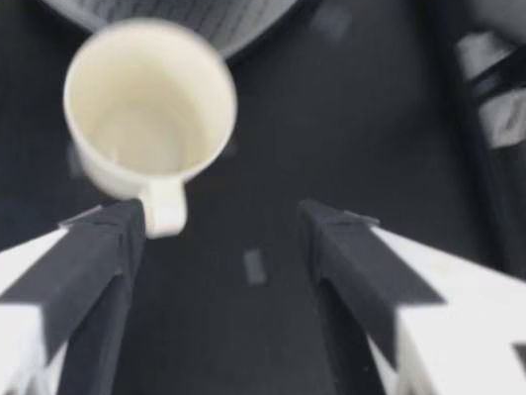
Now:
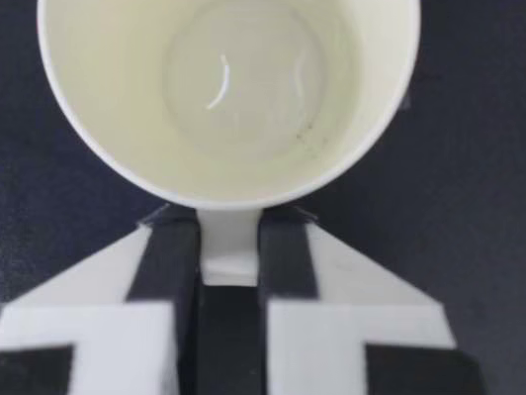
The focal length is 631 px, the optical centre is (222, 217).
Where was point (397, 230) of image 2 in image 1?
[242, 209]
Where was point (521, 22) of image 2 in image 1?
[286, 94]
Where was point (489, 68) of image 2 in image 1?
[275, 118]
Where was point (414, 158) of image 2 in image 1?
[245, 168]
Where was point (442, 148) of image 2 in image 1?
[258, 161]
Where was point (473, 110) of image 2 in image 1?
[270, 140]
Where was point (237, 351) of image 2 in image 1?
[162, 293]
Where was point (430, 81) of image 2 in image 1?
[246, 127]
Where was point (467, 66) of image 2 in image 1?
[263, 118]
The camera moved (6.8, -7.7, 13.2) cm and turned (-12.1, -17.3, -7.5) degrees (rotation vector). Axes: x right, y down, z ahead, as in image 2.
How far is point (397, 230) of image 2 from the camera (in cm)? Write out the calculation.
In image 1: (242, 209)
Lens distortion: small
Without the rotation = (242, 209) rotated by (12.1, 17.3, 7.5) degrees = (454, 84)
Parallax in y = 84 - 230 = -146 px
Pixels from centre = 84 - 217 = -133 px
Depth = (focal length × move down - pixels from centre × move ahead) / parallax = (631 × (-7.7) - (-133) × 13.2) / (-146) = (-4858.7 - (-1755.6)) / (-146) = -3103.1 / (-146) = 21.3 cm
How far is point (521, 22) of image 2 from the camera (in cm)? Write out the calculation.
In image 1: (286, 94)
Lens distortion: small
Without the rotation = (286, 94) rotated by (12.1, 17.3, 7.5) degrees = (532, -46)
Parallax in y = -46 - 22 = -68 px
Pixels from centre = -46 - 217 = -263 px
Depth = (focal length × move down - pixels from centre × move ahead) / parallax = (631 × (-7.7) - (-263) × 13.2) / (-68) = (-4858.7 - (-3471.6)) / (-68) = -1387.1 / (-68) = 20.4 cm
